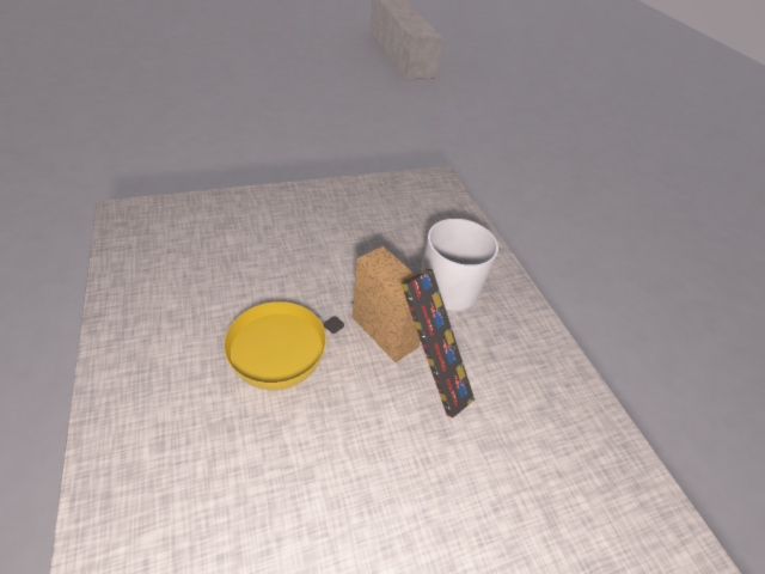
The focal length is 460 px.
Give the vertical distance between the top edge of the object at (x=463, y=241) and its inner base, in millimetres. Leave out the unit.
96
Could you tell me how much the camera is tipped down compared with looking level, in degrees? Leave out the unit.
47
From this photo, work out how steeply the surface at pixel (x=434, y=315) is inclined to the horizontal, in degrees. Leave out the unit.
51
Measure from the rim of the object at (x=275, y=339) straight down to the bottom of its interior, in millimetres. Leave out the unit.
21
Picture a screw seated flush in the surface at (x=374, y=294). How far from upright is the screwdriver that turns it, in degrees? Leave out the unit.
90
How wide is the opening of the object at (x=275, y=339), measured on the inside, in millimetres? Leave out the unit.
130
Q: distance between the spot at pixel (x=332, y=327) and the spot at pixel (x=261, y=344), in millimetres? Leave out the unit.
103
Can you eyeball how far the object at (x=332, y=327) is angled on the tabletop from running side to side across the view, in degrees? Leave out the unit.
44
